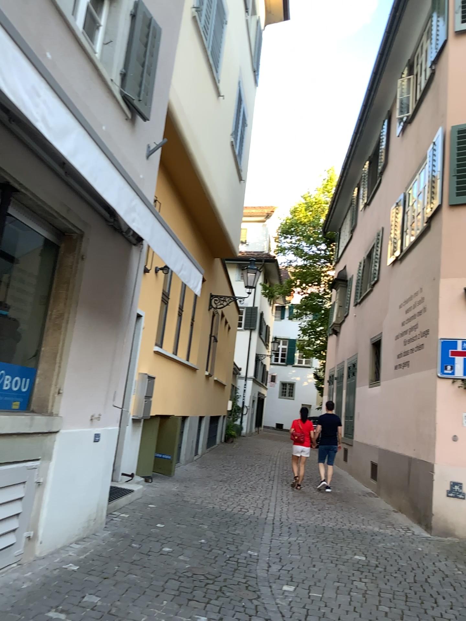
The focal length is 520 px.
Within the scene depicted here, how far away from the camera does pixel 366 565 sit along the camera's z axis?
4.97 m

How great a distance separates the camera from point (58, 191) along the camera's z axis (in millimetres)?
4066

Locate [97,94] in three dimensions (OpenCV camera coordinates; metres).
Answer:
(-1.13, -1.75, 4.32)

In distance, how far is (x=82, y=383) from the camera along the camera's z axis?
457cm

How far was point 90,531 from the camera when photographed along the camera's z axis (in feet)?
15.9

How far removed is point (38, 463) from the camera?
3.90 m

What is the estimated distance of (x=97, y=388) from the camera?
4.86 metres

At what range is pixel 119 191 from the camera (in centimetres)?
298

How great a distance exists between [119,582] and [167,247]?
8.16ft

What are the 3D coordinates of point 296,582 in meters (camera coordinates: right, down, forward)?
(0.53, 2.33, 4.31)

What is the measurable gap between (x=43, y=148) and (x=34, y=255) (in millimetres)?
1285

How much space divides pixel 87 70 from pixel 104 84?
0.36 m

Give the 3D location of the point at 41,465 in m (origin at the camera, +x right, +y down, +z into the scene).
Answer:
(-1.46, 1.24, 3.94)

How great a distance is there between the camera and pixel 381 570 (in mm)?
4875

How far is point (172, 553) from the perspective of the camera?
457 cm
